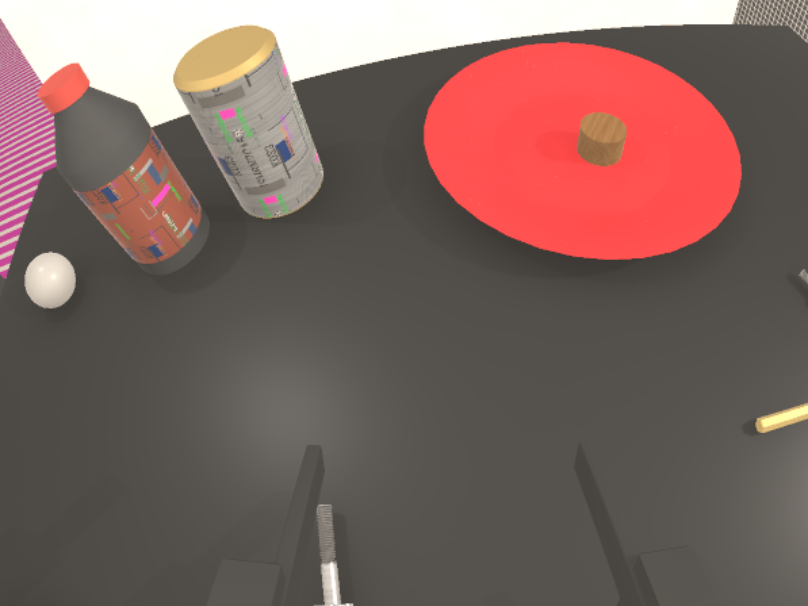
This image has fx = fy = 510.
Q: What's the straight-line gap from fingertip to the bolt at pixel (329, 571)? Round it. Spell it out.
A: Eleven centimetres.
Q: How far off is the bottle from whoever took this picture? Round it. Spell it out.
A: Twenty-six centimetres.
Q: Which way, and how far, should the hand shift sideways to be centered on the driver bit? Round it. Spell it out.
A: Nineteen centimetres to the right.
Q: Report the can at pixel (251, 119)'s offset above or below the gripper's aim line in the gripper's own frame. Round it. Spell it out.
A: Ten centimetres up.
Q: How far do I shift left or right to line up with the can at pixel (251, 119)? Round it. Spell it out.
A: Eleven centimetres to the left.
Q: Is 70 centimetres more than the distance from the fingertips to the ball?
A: Yes.
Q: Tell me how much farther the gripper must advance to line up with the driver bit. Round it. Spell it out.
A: Five centimetres.
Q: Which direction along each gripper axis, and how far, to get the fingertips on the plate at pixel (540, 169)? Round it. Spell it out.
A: Seven centimetres to the right, six centimetres up and twenty-two centimetres forward.
